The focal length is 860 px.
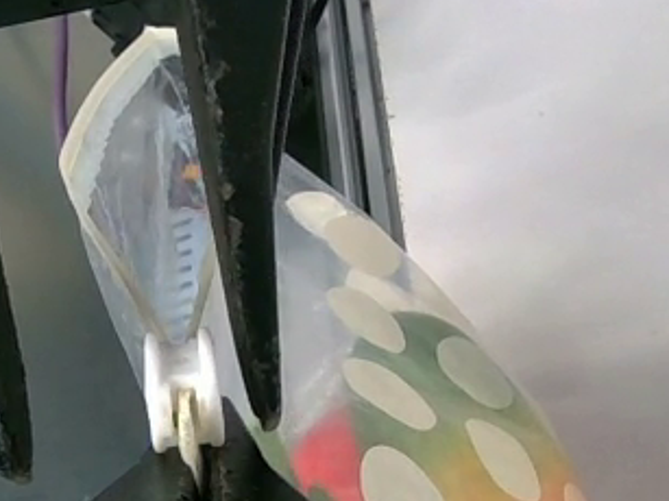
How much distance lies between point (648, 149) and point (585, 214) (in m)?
0.04

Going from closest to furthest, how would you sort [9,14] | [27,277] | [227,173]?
[227,173], [9,14], [27,277]

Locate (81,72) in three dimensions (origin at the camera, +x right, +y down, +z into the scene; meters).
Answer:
(-0.191, -0.135, 0.637)

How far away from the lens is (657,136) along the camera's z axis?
42.3 centimetres

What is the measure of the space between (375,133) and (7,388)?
14.82 inches

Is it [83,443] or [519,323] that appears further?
[83,443]

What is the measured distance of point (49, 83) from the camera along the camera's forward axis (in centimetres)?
65.3

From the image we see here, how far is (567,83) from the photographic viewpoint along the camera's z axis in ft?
1.50

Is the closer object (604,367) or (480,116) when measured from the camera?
(604,367)

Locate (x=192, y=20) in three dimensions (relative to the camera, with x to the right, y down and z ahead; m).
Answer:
(-0.020, -0.031, 0.118)

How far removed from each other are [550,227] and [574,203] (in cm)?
1.5

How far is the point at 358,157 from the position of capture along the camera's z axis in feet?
1.60

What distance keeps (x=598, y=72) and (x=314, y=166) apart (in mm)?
152

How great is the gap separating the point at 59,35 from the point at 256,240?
0.59 m

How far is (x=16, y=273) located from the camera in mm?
575

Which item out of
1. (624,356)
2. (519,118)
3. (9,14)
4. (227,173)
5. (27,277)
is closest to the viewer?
(227,173)

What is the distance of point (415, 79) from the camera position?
1.642 ft

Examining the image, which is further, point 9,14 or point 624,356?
point 624,356

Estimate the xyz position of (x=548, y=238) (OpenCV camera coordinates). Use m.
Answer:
(0.099, -0.005, 0.423)

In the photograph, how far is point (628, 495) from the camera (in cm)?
35.6

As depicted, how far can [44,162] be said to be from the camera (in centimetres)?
61.2

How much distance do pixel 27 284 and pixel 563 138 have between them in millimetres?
353

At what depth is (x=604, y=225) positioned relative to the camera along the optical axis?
41.3 centimetres
